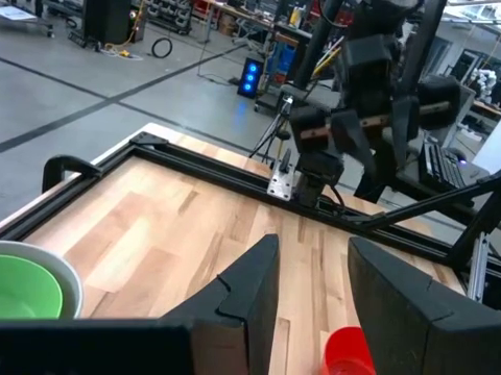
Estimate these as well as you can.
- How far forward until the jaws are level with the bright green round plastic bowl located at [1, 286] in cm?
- Along the tool axis, the bright green round plastic bowl sits beyond the tool tip by 17.4 centimeters.
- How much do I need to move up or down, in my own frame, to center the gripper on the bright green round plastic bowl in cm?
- In the gripper frame, the bright green round plastic bowl's up/down displacement from the approach line is 14.2 centimeters down.
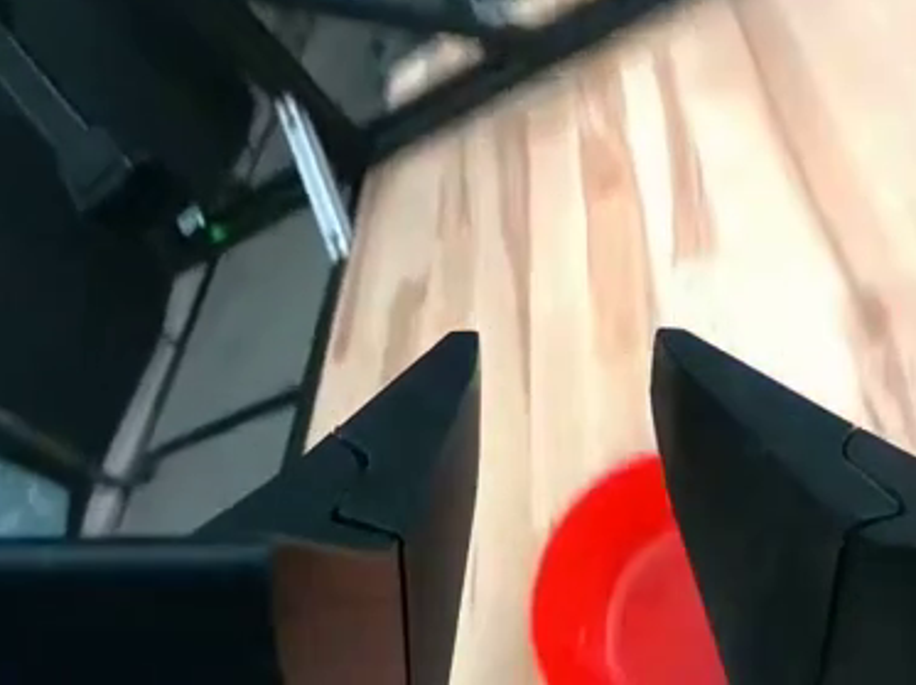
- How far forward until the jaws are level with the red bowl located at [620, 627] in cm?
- Along the tool axis, the red bowl sits beyond the tool tip by 17.3 centimeters.
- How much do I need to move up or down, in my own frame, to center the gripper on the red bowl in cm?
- In the gripper frame, the red bowl's up/down displacement from the approach line is 22.6 centimeters down.
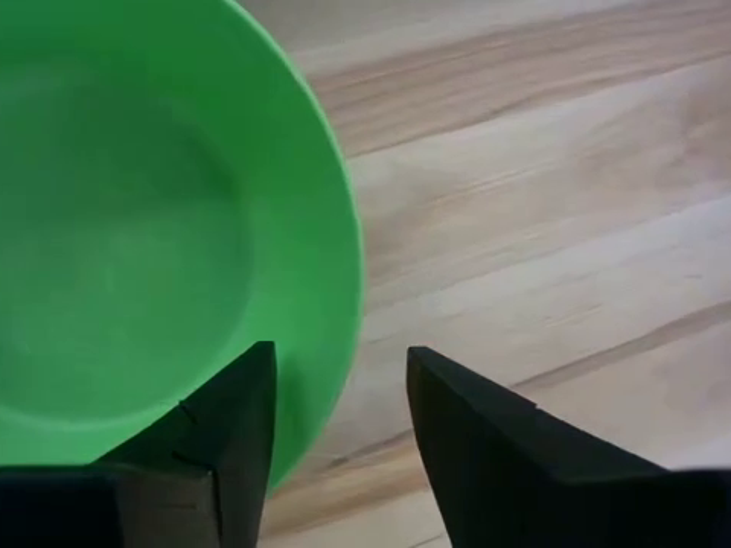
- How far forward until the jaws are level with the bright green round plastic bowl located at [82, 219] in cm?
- Along the tool axis, the bright green round plastic bowl sits beyond the tool tip by 2.8 centimeters.
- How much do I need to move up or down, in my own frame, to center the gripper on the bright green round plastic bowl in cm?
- In the gripper frame, the bright green round plastic bowl's up/down displacement from the approach line is 2.6 centimeters up.
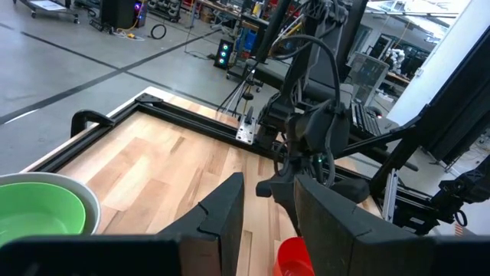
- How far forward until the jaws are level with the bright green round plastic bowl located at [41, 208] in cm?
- Along the tool axis, the bright green round plastic bowl sits beyond the tool tip by 17.6 centimeters.
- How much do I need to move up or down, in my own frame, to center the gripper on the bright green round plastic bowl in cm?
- In the gripper frame, the bright green round plastic bowl's up/down displacement from the approach line is 13.9 centimeters down.
